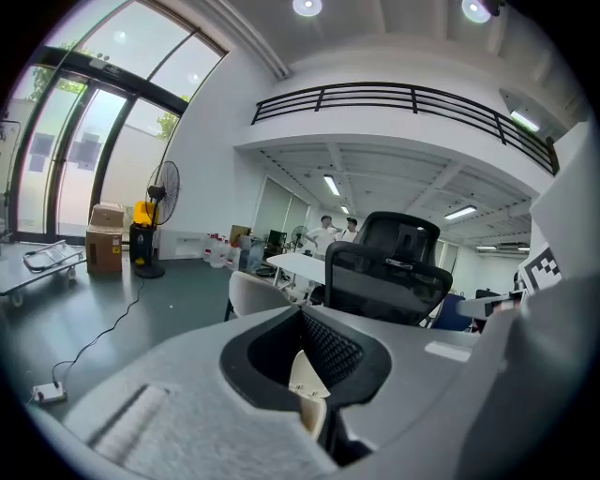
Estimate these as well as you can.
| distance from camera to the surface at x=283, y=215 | 5.00 m |
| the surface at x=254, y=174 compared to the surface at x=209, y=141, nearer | the surface at x=209, y=141 |
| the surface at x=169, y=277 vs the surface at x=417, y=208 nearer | the surface at x=169, y=277 |
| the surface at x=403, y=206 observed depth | 3.90 m |
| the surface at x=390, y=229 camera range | 0.45 m |
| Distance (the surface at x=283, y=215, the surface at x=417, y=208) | 4.38 m |
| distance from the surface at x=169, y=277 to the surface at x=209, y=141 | 2.42 m |
